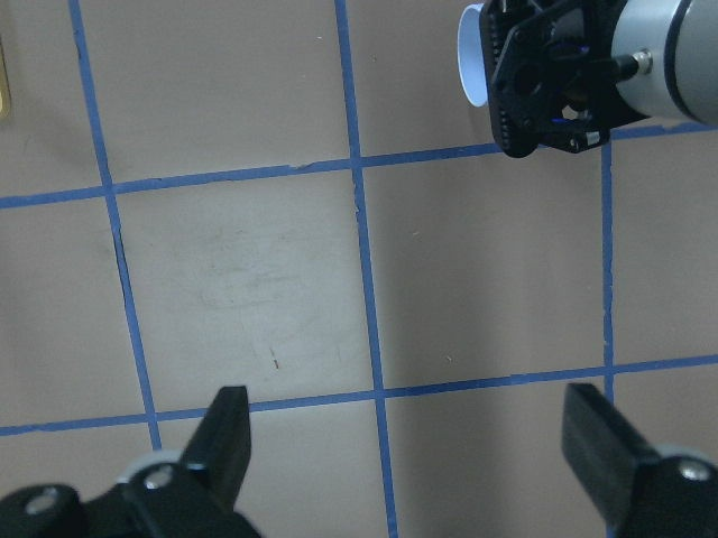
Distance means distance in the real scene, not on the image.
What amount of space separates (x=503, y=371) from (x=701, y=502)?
1.533ft

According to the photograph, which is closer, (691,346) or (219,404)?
(219,404)

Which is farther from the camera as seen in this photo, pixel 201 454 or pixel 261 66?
pixel 261 66

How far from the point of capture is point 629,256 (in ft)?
1.713

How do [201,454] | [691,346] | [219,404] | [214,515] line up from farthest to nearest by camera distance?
1. [691,346]
2. [219,404]
3. [201,454]
4. [214,515]

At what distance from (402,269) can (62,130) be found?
1.142ft

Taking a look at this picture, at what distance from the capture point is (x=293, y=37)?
1.570ft

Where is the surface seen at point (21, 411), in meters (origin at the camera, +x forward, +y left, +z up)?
(0.546, 0.362, -0.151)

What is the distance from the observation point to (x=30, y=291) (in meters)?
0.521

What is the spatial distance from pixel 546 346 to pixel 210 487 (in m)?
0.482

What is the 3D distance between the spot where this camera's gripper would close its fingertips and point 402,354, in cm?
38.4

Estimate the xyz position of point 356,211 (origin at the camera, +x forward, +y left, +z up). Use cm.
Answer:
(51.0, 1.2, 5.4)

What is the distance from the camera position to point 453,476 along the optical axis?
56.7 centimetres

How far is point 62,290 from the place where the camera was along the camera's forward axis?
0.522m

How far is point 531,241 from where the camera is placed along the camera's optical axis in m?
0.518

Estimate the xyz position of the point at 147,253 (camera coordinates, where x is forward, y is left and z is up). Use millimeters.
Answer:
(516, 217, 13)

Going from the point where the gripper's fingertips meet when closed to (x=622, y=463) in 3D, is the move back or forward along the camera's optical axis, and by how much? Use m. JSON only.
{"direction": "back", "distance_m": 0.049}

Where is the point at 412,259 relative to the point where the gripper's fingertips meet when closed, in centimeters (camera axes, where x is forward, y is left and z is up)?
(36.1, -3.2, 4.6)

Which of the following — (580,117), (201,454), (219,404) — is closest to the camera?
(201,454)

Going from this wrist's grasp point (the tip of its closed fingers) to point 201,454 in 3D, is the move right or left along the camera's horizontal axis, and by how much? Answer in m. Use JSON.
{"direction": "left", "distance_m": 0.046}

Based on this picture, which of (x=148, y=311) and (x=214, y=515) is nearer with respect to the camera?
(x=214, y=515)

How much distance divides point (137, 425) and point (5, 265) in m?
0.207

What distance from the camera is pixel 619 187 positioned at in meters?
0.509

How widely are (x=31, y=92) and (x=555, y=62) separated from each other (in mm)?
463

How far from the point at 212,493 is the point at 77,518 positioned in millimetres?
25

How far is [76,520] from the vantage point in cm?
9.4

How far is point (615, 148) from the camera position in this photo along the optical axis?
501 mm
